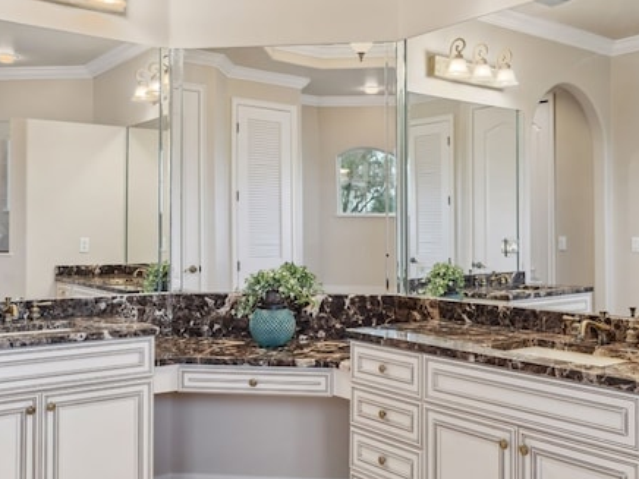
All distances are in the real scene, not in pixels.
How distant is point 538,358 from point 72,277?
206 cm

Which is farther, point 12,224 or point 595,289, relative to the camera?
point 12,224

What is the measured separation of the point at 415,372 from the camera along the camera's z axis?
2366mm

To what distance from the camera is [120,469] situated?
2649 millimetres

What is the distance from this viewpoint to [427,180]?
10.5 feet

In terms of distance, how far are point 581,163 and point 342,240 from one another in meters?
1.21

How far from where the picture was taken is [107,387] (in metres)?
2.61

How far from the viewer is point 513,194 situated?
285 centimetres

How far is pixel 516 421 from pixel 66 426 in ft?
5.25

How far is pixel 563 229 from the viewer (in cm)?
263

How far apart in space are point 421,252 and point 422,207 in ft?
0.70

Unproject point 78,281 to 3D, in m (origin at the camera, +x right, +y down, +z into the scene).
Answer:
(-1.09, 0.19, 3.10)

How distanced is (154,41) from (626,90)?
2126 millimetres

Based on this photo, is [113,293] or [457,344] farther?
[113,293]

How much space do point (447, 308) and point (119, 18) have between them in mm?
2015

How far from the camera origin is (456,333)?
8.55 ft

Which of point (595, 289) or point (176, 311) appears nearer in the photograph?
point (595, 289)

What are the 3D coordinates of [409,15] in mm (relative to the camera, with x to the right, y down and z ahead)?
(425, -1054, 3197)

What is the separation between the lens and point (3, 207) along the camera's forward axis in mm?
2935

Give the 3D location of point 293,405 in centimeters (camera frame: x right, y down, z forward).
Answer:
(-12, 79, 324)

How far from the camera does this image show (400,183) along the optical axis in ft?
10.7
